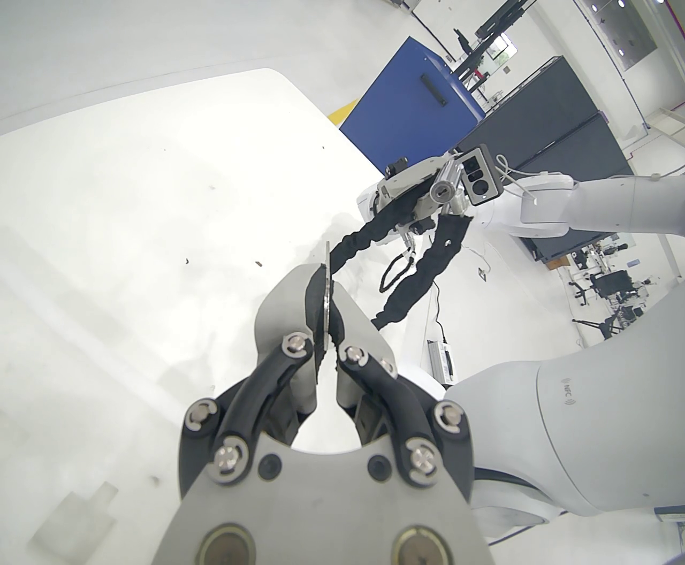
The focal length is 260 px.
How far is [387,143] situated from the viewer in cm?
111.2

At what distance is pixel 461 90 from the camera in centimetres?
106.8

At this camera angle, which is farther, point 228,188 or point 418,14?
point 418,14

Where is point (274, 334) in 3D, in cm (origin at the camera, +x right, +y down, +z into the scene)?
(-2.1, 1.8, 9.9)

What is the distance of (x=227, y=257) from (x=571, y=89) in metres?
4.340

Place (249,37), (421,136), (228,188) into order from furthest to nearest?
(249,37) → (421,136) → (228,188)

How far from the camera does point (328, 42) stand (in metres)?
2.826

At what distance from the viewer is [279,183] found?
1.524 ft

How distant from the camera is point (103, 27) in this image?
114.4cm

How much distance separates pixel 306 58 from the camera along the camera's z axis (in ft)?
7.568

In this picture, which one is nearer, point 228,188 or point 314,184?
point 228,188

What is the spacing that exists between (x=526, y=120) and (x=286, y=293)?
438.7 centimetres

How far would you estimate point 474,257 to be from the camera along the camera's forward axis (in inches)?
104.46

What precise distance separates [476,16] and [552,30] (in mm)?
1347

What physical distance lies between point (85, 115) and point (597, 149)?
15.258ft

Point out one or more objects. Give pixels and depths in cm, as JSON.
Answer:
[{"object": "round keyhole", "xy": [442, 190], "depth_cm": 19.5}, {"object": "key", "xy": [327, 297], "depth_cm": 11.9}, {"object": "small white block", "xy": [80, 506], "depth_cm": 15.5}]

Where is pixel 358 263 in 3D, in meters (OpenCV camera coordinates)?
(0.061, -0.046, 0.500)

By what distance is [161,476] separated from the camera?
193 millimetres
